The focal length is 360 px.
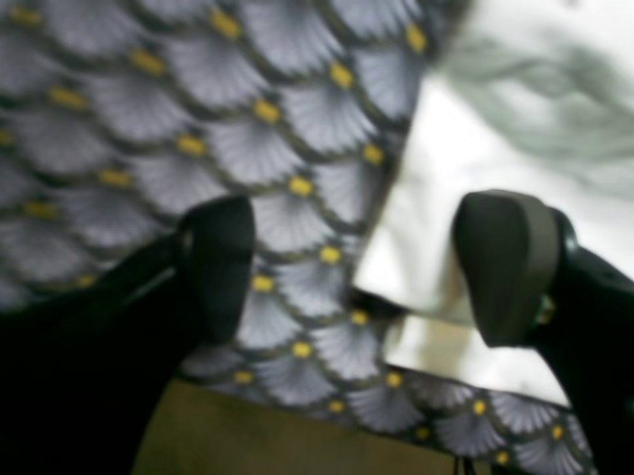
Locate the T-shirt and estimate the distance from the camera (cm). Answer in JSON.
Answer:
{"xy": [596, 131], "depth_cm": 11.3}

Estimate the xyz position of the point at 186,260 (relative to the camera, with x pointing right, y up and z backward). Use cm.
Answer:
(-2.7, -0.5, -8.0)

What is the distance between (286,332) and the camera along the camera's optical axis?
0.148 m

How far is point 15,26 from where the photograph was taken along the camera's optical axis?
13.2cm

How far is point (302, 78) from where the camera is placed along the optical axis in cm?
12.5

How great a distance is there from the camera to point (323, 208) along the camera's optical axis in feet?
0.445

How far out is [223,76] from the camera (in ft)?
0.421

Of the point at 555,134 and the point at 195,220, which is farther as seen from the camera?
the point at 555,134

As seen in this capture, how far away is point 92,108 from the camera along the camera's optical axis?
13.6cm

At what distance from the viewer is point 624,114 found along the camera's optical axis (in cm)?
10.8

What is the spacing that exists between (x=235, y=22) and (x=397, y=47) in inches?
2.15

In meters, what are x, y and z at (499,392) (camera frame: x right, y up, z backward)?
(0.077, -0.066, -0.143)

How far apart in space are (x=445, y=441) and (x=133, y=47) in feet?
0.636

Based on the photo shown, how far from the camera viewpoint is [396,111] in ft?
0.410

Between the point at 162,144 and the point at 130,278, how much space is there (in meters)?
0.078

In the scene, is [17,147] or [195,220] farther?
[17,147]
